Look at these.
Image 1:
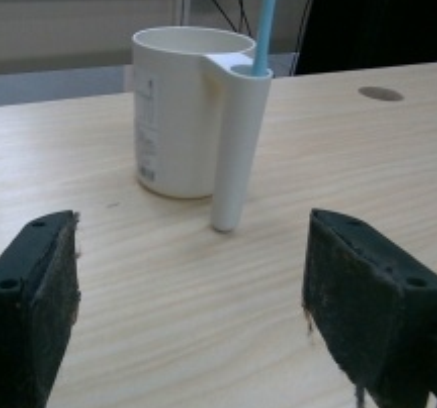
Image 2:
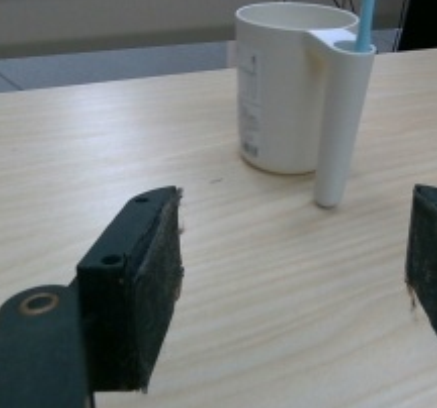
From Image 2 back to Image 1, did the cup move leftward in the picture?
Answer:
yes
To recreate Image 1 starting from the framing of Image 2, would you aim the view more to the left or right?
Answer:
right
